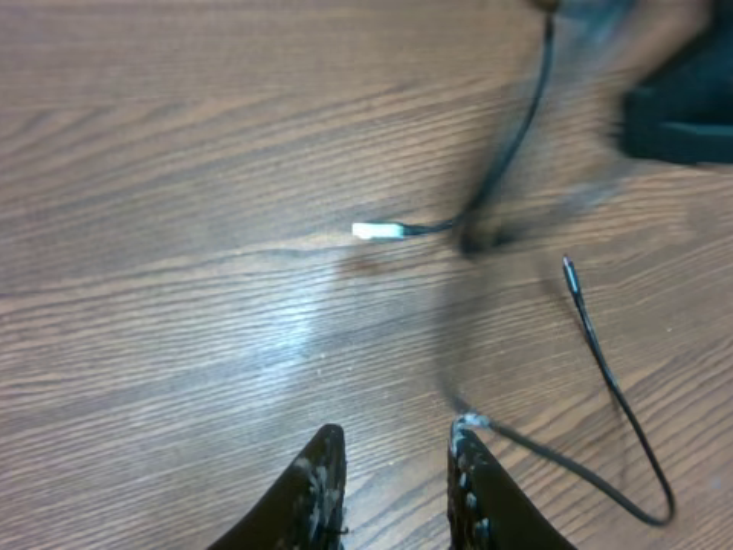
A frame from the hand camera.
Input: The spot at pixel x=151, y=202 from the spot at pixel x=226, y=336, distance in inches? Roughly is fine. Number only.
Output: 4
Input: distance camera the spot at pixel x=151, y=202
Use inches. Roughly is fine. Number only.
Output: 13
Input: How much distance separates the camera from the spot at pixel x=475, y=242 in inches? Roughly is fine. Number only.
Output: 15
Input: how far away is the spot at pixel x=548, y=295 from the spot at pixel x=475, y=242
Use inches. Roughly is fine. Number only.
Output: 3
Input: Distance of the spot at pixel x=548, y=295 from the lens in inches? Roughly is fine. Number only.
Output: 15
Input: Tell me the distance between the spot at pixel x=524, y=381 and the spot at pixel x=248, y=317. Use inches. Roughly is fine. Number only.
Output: 8
